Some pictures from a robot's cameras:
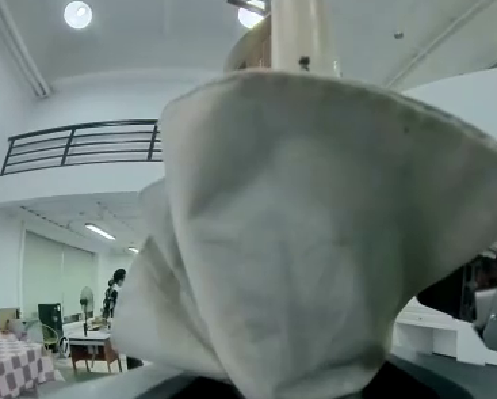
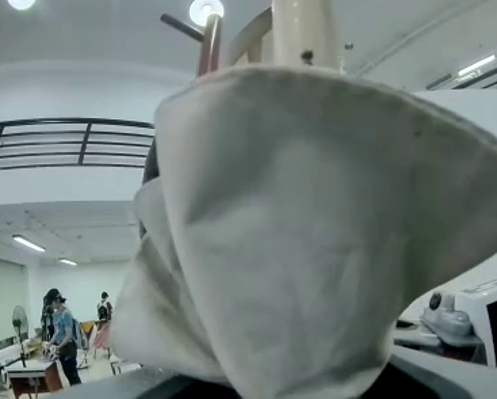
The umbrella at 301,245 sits 5.8cm from the camera.
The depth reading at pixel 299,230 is 5.8cm.
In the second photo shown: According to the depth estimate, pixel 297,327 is 5.6cm from the camera.
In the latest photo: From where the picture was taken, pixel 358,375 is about 5.3cm away.
